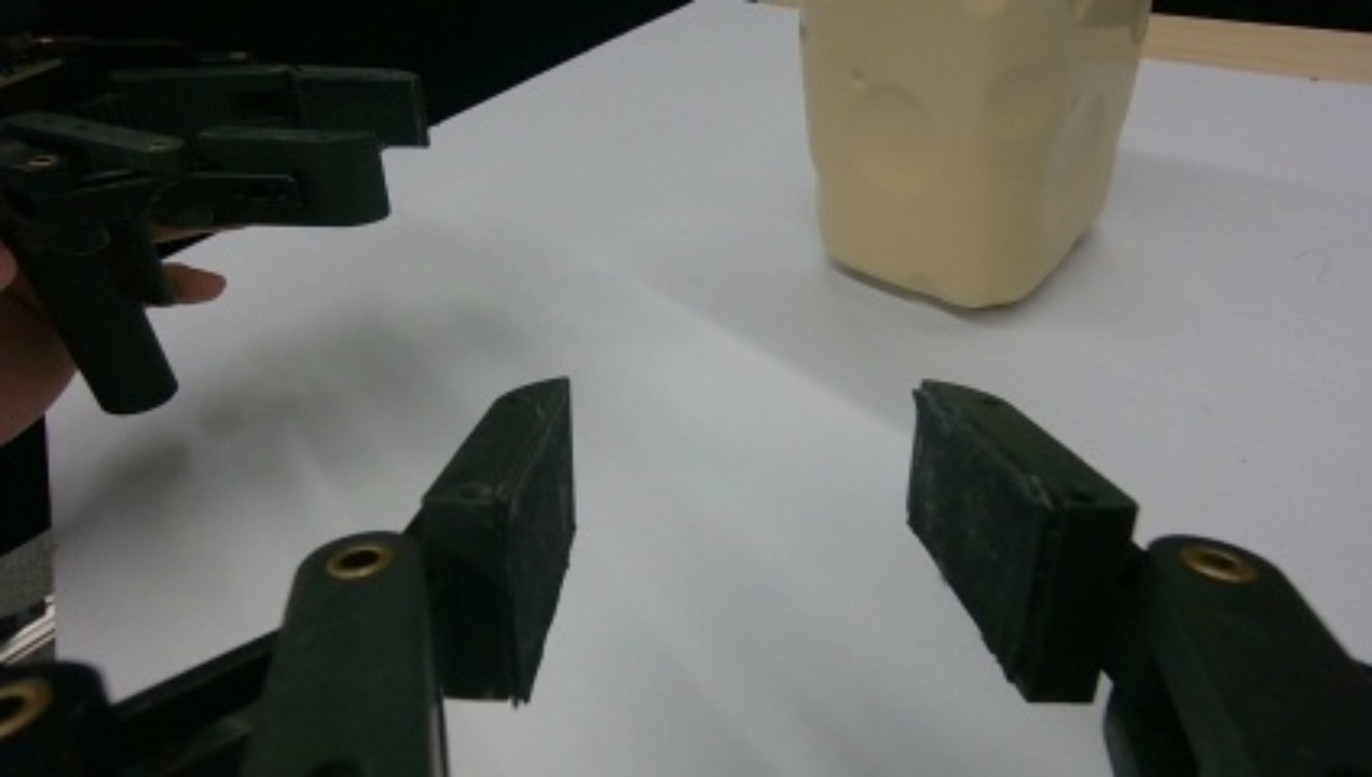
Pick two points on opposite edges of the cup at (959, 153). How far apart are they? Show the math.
True span ≈ 9.3 cm
Opposite edges: (813, 153), (1114, 153)
Apparent span = 1114 − 813 = 301 px
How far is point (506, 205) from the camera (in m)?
0.370
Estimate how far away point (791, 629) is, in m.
0.171
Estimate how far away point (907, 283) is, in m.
0.240
